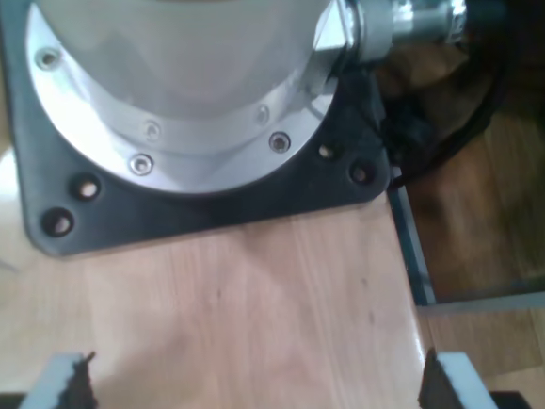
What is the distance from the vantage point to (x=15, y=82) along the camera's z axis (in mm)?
226

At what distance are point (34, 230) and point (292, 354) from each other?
0.358 ft

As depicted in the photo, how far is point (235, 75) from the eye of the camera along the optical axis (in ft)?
0.538

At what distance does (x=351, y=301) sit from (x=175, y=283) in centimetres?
7.1

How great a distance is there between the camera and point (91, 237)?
0.720 ft

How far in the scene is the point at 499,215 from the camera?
102.2 cm

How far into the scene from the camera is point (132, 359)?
0.216 metres

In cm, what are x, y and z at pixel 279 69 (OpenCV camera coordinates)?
(0.2, -4.2, 17.8)

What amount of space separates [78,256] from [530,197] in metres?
0.977

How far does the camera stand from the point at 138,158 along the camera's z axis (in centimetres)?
21.6

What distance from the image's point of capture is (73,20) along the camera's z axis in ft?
0.455

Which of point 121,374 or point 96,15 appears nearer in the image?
point 96,15

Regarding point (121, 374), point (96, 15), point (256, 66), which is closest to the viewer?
point (96, 15)

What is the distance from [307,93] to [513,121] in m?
0.934

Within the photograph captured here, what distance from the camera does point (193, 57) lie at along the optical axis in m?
0.147

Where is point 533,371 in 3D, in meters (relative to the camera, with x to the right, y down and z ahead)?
(0.436, 0.279, 0.964)

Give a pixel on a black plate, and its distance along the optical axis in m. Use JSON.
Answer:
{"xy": [197, 204], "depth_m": 0.227}

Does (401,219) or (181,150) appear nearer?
(181,150)
